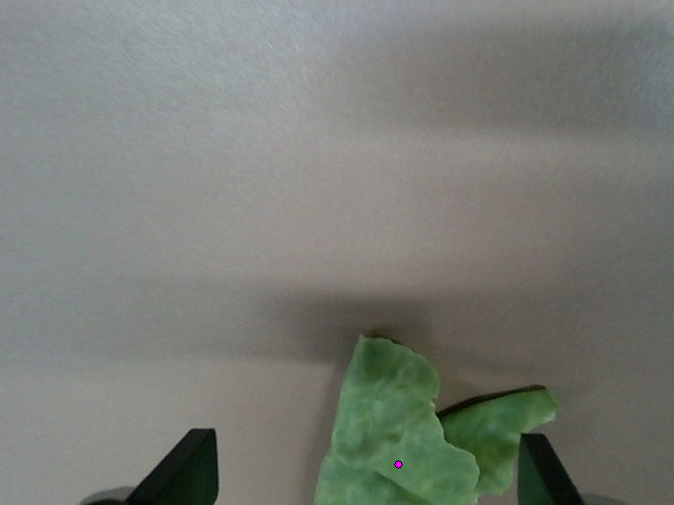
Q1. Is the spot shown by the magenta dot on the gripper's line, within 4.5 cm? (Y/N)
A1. Y

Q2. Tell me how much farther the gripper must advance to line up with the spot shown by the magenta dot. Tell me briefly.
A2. Roughly 3.9 cm.

